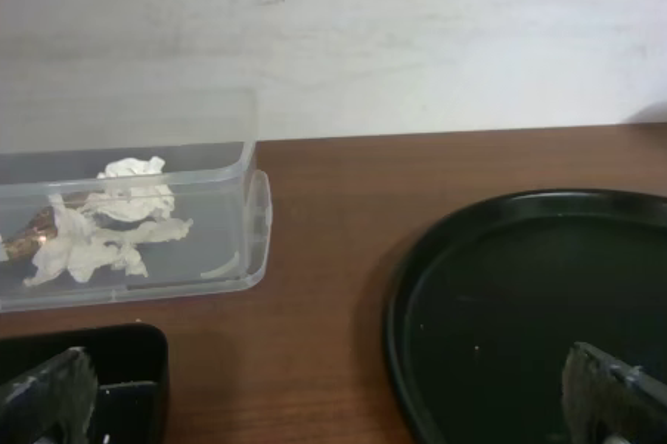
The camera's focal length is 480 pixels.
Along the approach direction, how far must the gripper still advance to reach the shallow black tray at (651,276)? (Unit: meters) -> 0.245 meters
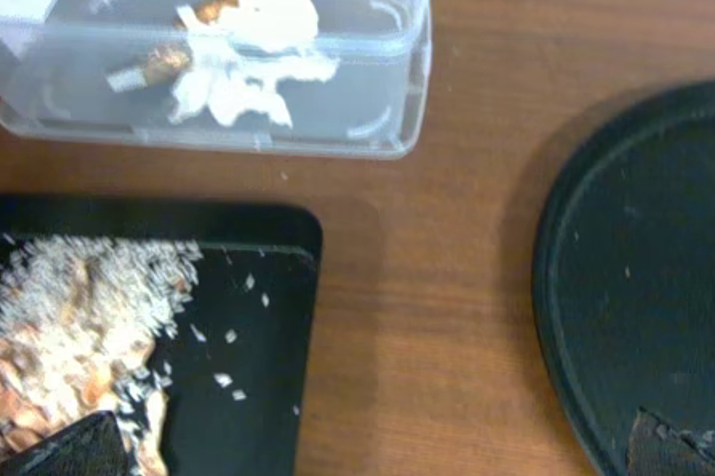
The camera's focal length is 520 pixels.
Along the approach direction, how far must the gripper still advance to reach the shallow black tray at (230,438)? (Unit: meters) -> 0.141 meters
